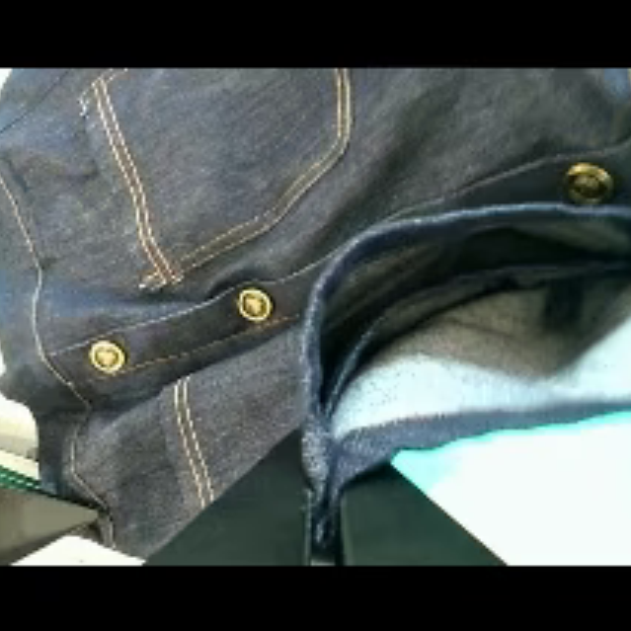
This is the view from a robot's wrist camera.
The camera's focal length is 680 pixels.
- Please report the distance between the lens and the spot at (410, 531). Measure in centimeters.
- ~11.3 cm
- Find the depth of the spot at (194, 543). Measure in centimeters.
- ~10.5 cm
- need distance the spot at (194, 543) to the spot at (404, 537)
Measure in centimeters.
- ~3.5 cm
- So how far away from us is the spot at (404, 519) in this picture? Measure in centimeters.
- ~11.8 cm
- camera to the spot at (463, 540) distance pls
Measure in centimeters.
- ~11.1 cm
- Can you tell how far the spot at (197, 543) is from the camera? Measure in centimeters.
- ~10.6 cm
